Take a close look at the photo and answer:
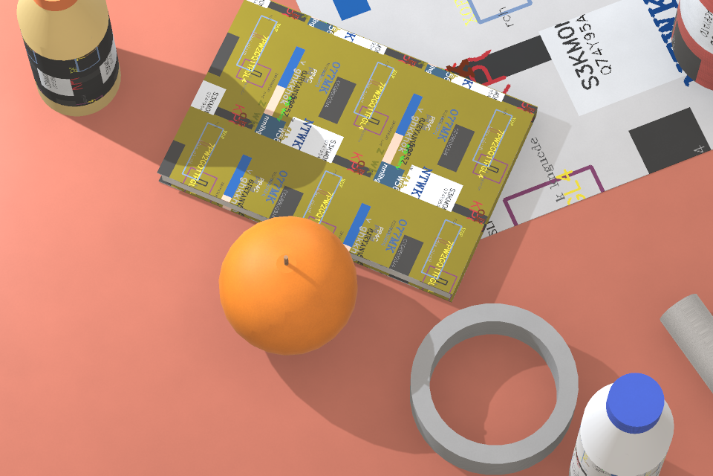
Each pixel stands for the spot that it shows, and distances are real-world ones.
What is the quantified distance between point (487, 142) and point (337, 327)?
15.9 cm

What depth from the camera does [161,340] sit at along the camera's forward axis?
156.3cm

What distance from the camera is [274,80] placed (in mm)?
1607

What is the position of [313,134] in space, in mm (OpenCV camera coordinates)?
(-26, -63, 1594)

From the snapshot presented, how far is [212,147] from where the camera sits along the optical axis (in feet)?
5.220

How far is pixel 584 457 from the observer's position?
4.769 ft

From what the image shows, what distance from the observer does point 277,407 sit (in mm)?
1548

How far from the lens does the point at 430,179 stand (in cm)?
158.3

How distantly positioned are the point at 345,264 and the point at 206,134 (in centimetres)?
13.9

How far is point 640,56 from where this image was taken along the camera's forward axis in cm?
162.8

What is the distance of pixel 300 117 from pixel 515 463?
25.4 cm

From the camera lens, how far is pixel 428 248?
1567 mm

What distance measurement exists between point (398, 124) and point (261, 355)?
0.544 feet

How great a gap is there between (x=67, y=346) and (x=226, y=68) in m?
0.198

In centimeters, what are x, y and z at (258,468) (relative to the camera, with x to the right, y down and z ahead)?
(-5.8, 13.5, 153.5)

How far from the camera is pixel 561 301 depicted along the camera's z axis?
1571mm

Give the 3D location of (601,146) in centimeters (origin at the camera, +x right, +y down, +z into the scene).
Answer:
(15.0, -5.6, 160.6)

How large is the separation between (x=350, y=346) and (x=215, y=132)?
0.156 metres
